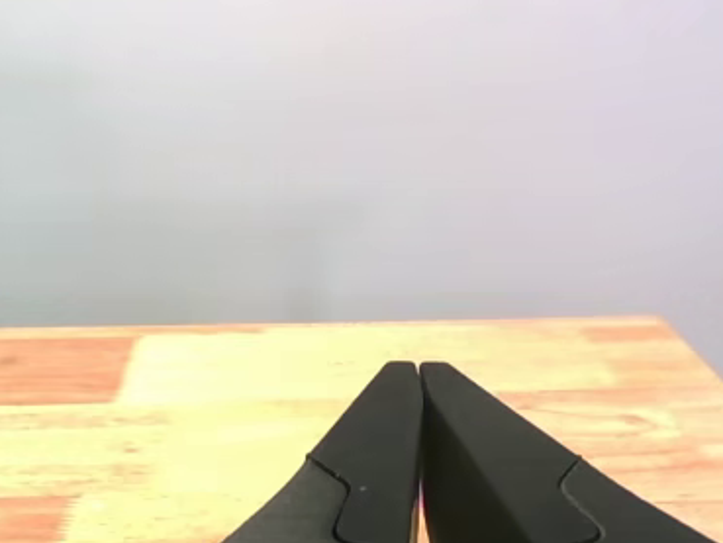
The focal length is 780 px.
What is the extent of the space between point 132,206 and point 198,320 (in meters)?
0.188

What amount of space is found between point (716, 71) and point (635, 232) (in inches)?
9.25

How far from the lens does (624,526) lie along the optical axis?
62 millimetres

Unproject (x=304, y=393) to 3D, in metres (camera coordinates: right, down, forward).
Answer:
(-0.033, 0.070, 0.451)

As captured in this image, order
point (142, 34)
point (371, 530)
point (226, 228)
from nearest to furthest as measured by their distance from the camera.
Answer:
point (371, 530)
point (142, 34)
point (226, 228)

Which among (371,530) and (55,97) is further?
(55,97)

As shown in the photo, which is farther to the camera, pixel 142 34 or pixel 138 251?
pixel 138 251

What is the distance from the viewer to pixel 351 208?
3.441ft

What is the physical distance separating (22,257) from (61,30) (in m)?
0.314

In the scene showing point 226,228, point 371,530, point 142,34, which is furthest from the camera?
point 226,228

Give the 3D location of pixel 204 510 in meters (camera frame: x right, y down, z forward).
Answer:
(-0.073, 0.111, 0.361)

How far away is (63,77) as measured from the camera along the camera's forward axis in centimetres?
95.1

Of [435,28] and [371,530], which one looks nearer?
[371,530]

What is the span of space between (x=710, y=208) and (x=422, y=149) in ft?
1.365

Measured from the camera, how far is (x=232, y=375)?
467 millimetres

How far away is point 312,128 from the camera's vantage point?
100.0 centimetres

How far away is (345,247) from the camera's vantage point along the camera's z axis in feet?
3.516

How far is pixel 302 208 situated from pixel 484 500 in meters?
0.982

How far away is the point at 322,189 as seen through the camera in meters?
1.034

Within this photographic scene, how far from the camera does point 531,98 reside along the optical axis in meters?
1.000

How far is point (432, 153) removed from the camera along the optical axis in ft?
3.357

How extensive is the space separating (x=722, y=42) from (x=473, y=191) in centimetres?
36.8

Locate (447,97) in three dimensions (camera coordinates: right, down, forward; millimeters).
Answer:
(111, -225, 993)
